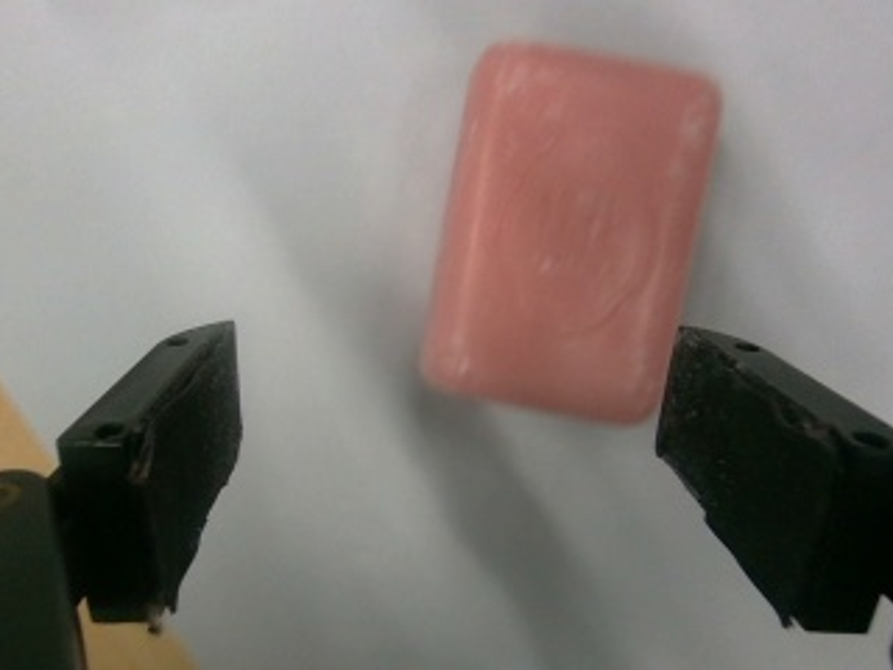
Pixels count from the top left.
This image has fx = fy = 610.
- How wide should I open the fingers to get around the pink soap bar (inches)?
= 2.0
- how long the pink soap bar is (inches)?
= 3.0
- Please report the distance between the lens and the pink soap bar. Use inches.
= 4.9
